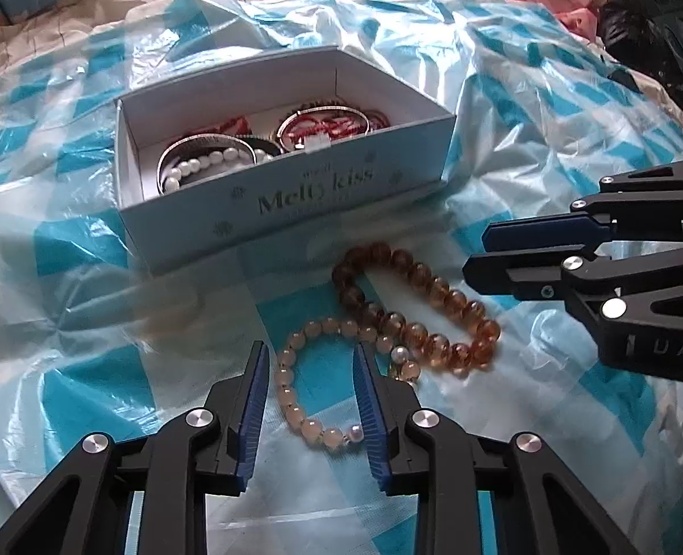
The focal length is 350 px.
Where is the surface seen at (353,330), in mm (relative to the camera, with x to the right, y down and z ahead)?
(5, 24, 156)

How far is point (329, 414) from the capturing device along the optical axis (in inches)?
5.25

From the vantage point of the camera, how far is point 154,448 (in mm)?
62

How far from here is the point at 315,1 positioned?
40.8cm

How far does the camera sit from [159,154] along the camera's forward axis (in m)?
0.213

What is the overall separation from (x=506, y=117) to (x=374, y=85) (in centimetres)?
11.0

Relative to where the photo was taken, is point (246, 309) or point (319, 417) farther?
point (246, 309)

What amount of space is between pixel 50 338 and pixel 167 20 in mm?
441

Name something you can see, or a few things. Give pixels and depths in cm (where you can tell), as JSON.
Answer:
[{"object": "pale peach bead bracelet", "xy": [299, 416]}, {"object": "black bag", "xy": [634, 13]}, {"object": "pale blue jewelry box", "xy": [310, 204], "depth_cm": 16.8}, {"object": "white pearl bracelet", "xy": [202, 161]}, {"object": "larger amber bead bracelet", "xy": [424, 315]}]

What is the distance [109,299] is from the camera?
0.459 ft

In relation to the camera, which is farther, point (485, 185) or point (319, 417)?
point (485, 185)

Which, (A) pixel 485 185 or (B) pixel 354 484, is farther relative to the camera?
(A) pixel 485 185

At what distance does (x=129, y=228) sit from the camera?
124 millimetres

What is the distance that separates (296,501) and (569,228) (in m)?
0.151

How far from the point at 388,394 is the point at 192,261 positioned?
4.40 inches

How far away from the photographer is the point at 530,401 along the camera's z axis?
0.447ft

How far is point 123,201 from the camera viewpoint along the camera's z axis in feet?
0.404

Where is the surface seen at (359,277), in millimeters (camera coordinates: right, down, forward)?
(9, 0, 174)
